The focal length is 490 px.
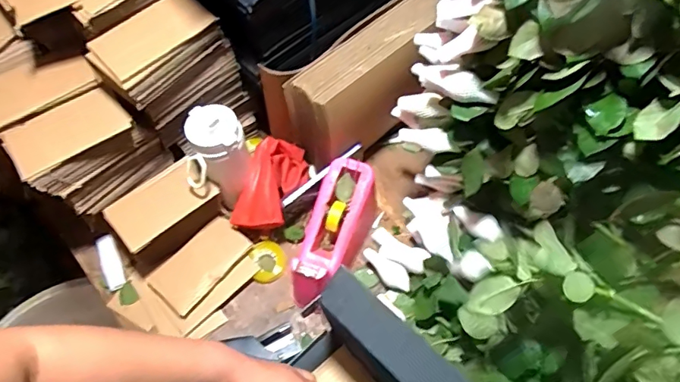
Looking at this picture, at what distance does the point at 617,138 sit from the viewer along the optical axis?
45.7 centimetres

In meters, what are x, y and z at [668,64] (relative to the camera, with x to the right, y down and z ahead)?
(0.296, -0.114, 0.440)

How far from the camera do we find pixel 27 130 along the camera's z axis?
626mm

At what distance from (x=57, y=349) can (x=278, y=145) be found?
39.6cm

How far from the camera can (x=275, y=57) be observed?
674 mm

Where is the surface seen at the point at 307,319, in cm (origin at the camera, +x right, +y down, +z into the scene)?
(-4.6, 18.4, 69.7)

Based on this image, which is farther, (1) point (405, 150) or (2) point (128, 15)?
(1) point (405, 150)

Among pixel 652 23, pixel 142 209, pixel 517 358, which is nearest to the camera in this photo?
pixel 652 23

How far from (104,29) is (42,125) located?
148 mm

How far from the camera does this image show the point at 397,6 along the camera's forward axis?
27.28 inches

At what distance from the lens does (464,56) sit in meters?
0.536

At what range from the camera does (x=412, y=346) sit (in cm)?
48.4

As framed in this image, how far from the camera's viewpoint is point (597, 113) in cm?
47.1

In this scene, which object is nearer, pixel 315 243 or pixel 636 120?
pixel 636 120

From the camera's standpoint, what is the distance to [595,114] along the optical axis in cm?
47.4

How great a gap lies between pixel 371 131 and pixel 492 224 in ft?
0.810

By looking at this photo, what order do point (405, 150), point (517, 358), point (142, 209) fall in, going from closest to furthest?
1. point (517, 358)
2. point (142, 209)
3. point (405, 150)

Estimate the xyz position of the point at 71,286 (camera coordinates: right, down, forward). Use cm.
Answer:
(-65.2, 23.1, 118.7)

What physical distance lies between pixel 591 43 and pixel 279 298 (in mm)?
512

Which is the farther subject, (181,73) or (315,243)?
(315,243)

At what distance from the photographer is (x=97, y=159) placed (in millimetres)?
638

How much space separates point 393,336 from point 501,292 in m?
0.117

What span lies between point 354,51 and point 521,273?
1.182ft
